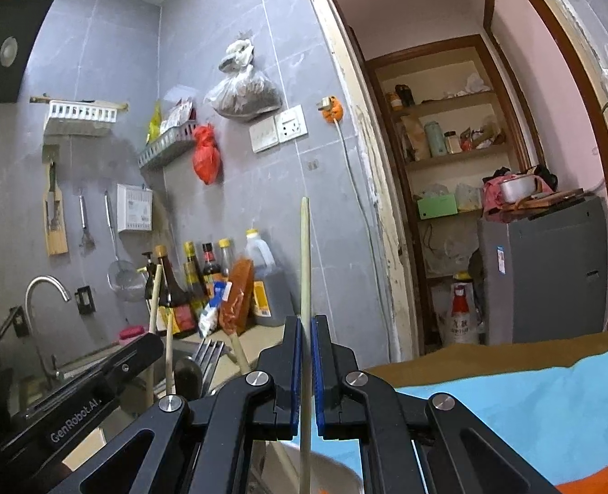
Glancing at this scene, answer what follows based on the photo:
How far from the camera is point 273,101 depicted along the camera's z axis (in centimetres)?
68.9

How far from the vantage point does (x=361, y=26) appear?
1.595 metres

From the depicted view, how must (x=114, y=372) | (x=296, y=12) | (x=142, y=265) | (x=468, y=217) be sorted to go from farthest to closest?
1. (x=468, y=217)
2. (x=142, y=265)
3. (x=296, y=12)
4. (x=114, y=372)

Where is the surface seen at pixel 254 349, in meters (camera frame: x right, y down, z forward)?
(-0.106, 0.221, 0.569)

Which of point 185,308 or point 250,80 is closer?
point 250,80

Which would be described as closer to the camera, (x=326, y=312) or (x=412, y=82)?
(x=326, y=312)

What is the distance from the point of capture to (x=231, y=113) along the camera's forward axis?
695 mm

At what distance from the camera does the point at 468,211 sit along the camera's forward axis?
1584 millimetres

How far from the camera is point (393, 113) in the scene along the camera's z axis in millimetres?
1724

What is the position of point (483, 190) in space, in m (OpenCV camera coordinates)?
(1.108, -0.354, 1.444)

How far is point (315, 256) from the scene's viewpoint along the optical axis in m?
0.725

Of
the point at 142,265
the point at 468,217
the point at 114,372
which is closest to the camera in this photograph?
the point at 114,372

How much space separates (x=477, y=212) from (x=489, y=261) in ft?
2.337

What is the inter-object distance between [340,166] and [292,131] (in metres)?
0.165

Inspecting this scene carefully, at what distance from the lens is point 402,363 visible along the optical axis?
35.1cm

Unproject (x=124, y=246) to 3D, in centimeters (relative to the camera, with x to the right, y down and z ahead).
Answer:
(-60.1, -0.4, 80.1)

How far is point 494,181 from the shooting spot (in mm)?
1305

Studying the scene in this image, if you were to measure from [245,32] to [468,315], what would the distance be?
1.704 m

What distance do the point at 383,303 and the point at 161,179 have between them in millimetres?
905

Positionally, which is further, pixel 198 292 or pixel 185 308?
pixel 198 292

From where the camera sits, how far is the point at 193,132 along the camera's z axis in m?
0.788

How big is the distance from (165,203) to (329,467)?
3.465ft

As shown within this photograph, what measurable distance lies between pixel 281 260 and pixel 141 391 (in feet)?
2.055
